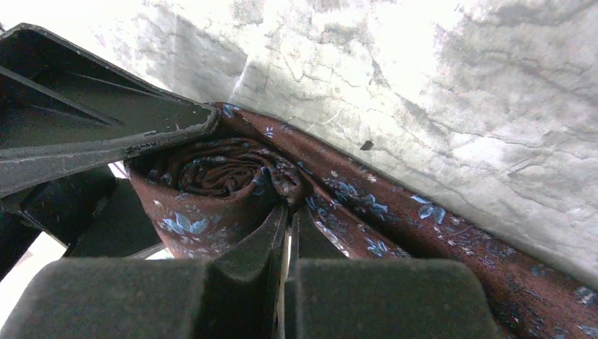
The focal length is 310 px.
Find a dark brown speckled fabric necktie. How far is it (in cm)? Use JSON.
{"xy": [210, 183], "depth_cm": 12.6}
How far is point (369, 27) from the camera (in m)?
0.076
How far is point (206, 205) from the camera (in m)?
0.115
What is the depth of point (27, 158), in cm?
9.9
